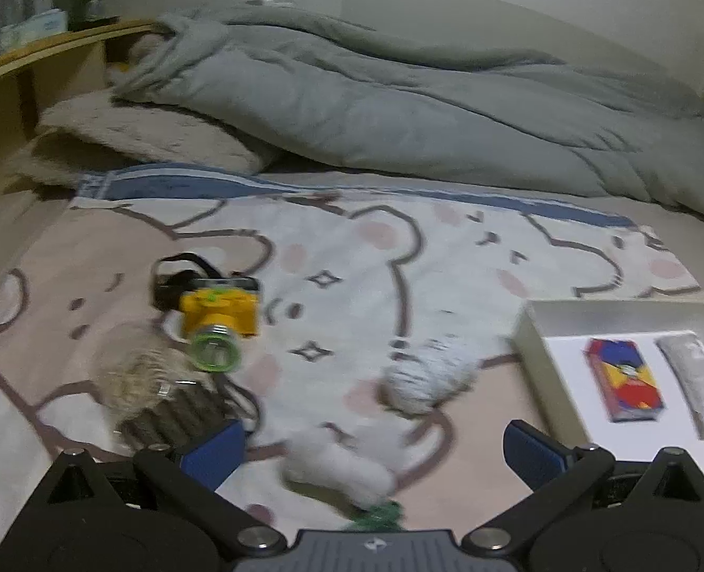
> The white yarn ball at x=423, y=384 to the yellow headlamp at x=217, y=316, how far?
184 millimetres
> Depth of the white yarn ball at x=423, y=384 from the viewer?
282 millimetres
> Would you say the surface at x=595, y=64 lies more than 600 millimetres from where the camera is?
yep
> Can you tell how far the surface at x=425, y=395 is from the camera?
281 millimetres
> Where along the depth axis is the cartoon-print sheet at x=375, y=263, counting from the camera?
443 millimetres
> Which object, the yellow headlamp at x=217, y=316 or the surface at x=425, y=236, has more distance to the camera?
the surface at x=425, y=236
> Give the depth of the tray at x=533, y=327 relative to the camera.
317 millimetres
